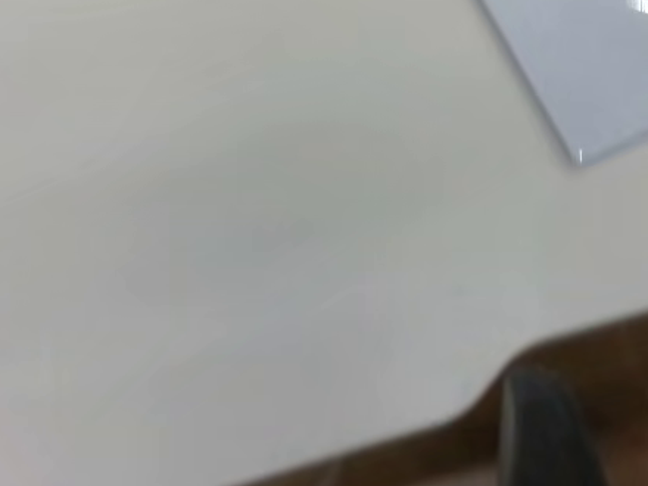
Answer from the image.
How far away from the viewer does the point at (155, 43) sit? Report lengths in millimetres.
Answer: 513 millimetres
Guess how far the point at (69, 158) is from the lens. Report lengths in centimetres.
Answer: 49.5 centimetres
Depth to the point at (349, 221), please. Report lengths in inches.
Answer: 18.6 inches
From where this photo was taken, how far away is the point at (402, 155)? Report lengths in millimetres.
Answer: 483 millimetres
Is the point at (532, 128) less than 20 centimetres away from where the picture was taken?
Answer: No
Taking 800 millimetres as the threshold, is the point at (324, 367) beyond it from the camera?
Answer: No
